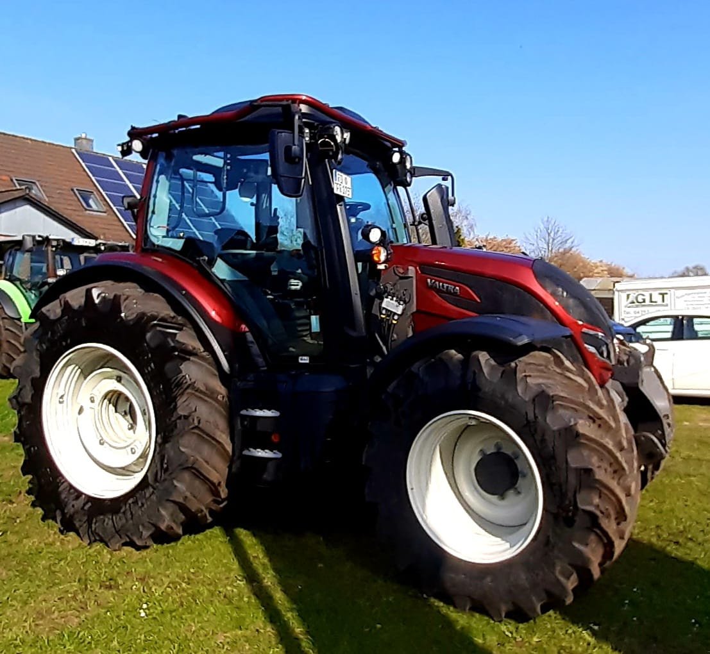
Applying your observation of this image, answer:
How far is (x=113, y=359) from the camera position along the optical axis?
4203 millimetres

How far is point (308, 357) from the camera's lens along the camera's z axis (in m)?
4.07

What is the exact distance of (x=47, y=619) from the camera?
10.2 ft

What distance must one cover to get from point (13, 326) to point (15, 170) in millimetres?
16462

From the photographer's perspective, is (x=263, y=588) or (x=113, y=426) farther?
(x=113, y=426)

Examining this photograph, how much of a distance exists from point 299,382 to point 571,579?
1629mm

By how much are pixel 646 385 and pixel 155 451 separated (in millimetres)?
2658

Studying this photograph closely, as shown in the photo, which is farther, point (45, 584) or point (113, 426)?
point (113, 426)

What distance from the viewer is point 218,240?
424cm

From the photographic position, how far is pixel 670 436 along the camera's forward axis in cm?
410

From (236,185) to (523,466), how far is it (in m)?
2.24

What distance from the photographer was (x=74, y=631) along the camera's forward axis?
9.86ft

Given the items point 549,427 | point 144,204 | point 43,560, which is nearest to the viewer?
point 549,427

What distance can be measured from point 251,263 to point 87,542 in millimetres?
1734

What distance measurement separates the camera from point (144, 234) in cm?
446

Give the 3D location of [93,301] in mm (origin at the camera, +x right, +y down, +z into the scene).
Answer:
(-1412, -141, 3986)

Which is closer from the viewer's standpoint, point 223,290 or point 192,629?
point 192,629

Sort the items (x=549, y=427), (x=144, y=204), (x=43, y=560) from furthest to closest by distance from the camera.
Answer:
1. (x=144, y=204)
2. (x=43, y=560)
3. (x=549, y=427)

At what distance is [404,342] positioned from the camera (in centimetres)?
346

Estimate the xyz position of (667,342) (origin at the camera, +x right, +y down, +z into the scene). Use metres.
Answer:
(4.60, 0.22, 10.84)

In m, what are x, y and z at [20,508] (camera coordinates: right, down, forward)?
(-2.07, 1.12, 4.55)

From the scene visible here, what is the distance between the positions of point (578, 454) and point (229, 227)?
2.34 meters

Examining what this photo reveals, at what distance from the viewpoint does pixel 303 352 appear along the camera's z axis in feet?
13.4
